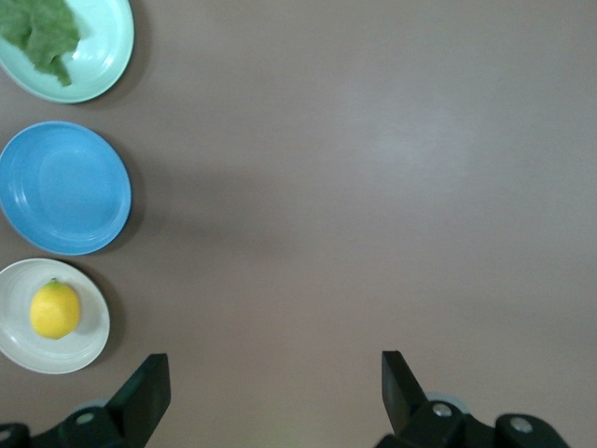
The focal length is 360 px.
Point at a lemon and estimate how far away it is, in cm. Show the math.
Pixel: (54, 308)
Opposite edges: (38, 291), (71, 330)
Span in pixels = √((71 - 38)² + (330 - 291)²) = 51 px
Physical span ≈ 7.6 cm
Depth = focal length · physical span / span in pixels = 360 · 7.6 / 51 = 53.6 cm
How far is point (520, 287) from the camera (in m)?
0.579
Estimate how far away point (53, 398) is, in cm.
63.5
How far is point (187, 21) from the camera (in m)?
0.504
